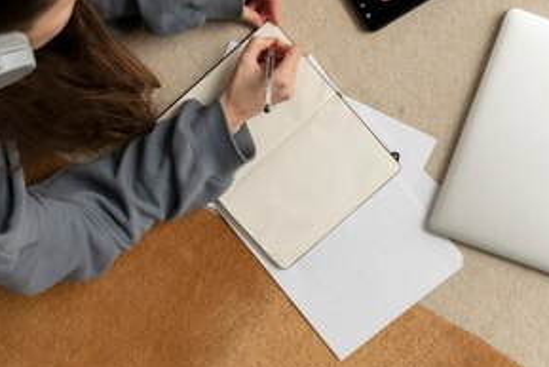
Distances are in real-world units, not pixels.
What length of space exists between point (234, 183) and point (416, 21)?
0.26 metres

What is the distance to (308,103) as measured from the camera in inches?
36.3

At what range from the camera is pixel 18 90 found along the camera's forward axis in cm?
80

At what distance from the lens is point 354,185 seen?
0.92m

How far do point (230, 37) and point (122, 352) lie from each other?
1.16 ft

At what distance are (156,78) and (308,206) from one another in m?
0.21

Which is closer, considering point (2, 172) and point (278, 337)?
point (2, 172)

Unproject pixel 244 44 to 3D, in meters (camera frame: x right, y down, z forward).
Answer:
(-0.03, -0.14, 0.92)

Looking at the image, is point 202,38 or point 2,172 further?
point 202,38

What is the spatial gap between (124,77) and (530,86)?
42cm

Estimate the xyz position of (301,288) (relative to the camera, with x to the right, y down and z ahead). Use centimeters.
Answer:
(3, 11, 96)

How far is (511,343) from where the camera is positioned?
3.16 ft

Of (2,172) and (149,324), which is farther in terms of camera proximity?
(149,324)

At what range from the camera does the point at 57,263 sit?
85cm

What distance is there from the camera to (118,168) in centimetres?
89

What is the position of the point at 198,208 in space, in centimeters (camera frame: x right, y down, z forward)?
(-8, 3, 94)

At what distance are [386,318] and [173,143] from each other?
11.6 inches

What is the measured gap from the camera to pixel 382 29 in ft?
3.08

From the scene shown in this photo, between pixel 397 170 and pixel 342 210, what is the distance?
7 cm

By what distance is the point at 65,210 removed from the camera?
33.7 inches

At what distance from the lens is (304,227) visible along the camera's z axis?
93 cm
